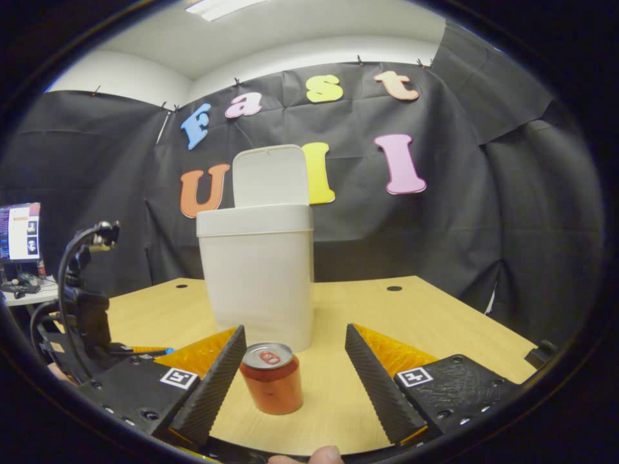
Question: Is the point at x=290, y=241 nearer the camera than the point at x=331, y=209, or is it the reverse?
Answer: Looks like the point at x=290, y=241.

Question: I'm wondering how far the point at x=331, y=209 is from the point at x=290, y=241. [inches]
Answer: Straight line: 20.5 inches.

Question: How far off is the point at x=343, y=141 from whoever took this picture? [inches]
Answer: 31.3 inches from the camera.

